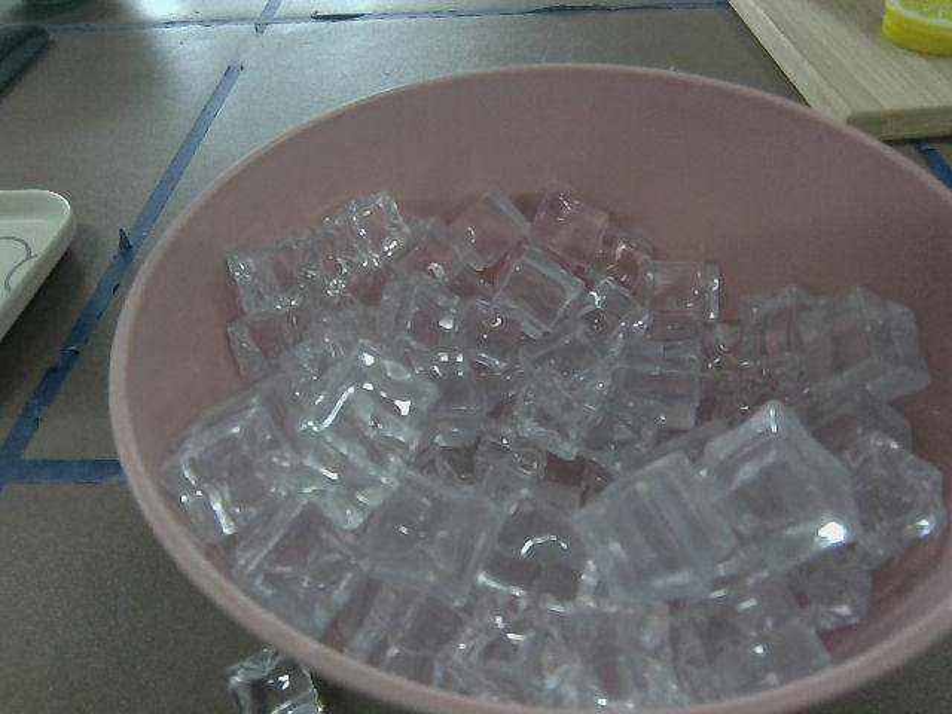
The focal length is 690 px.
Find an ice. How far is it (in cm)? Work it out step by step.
Pixel: (269, 683)
Endpoints: (228, 681), (311, 681)
Span in the image = 311 - 228 = 83 px
True span ≈ 2.3 cm
Distance = focal length × true span / span in the image = 690 × 2.3 / 83 = 19.1 cm
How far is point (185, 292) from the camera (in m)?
0.18
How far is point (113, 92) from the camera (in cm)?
45.0
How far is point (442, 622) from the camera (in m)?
0.14
